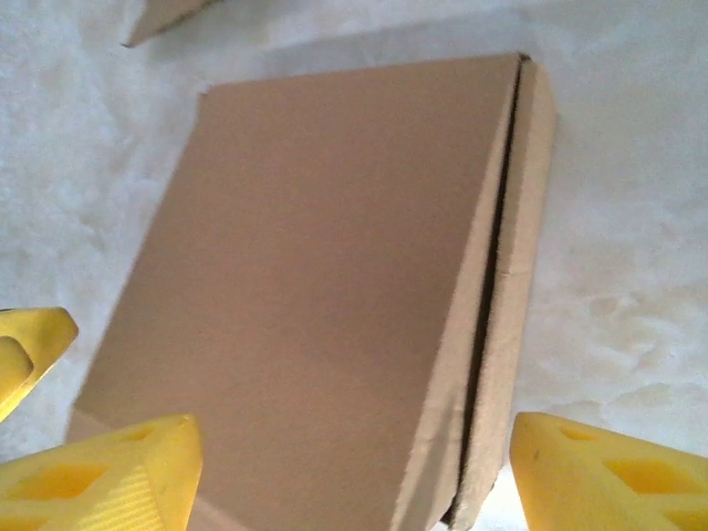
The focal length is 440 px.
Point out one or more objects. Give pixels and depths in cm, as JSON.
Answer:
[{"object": "box", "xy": [322, 277], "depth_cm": 14.2}]

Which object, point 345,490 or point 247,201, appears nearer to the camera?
point 345,490

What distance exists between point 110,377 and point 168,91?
0.701 ft

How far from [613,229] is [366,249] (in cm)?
9.6

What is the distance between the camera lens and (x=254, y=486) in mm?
127

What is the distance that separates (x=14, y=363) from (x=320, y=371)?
0.327 ft

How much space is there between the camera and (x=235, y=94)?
0.643ft

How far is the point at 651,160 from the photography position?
0.506 ft

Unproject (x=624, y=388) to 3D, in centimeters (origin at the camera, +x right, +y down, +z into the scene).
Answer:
(10.0, 4.4, 16.0)

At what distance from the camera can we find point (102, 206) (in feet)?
1.14

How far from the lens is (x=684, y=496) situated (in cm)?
6.0

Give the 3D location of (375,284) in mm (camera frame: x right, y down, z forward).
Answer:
(6, 4, 133)

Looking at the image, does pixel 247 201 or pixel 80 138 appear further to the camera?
pixel 80 138

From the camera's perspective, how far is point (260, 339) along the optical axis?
0.15 metres

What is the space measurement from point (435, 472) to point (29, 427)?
1.545ft

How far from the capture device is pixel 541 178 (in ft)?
0.53

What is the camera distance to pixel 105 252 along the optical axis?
1.141ft

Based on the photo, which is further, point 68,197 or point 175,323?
point 68,197
